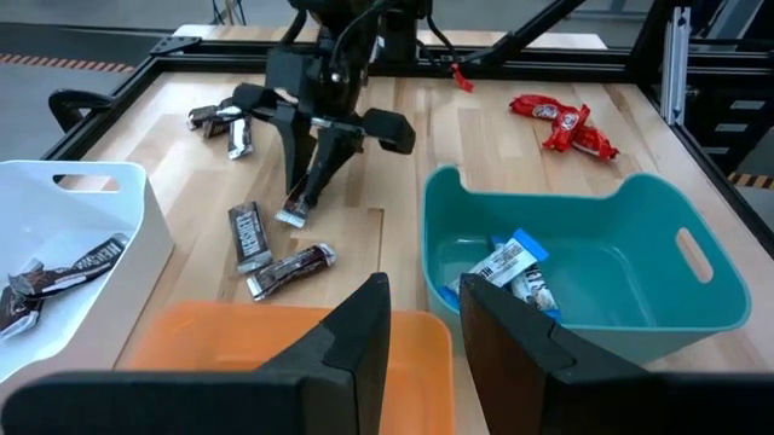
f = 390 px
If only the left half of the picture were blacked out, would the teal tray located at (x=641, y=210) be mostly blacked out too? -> no
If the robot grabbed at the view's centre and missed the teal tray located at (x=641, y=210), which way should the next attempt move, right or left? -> right
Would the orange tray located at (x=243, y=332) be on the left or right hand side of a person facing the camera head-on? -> right
